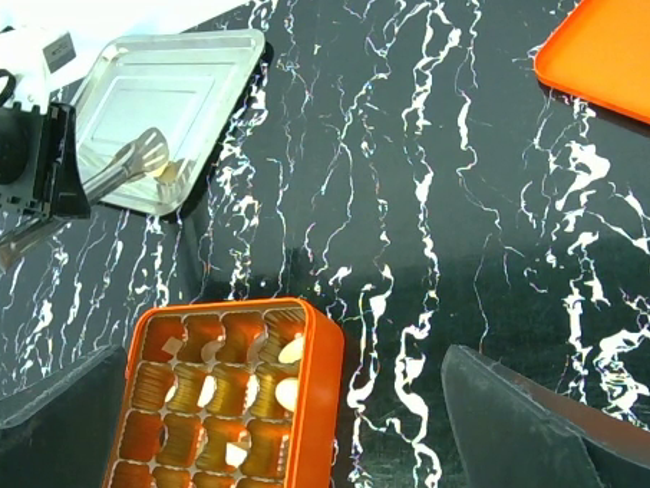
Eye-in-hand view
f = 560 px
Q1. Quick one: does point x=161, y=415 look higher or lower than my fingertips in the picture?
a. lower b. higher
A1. a

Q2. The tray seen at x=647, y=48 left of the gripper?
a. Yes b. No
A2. b

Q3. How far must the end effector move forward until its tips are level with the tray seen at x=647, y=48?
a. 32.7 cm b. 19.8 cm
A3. a

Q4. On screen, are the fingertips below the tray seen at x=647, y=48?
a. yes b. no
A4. a

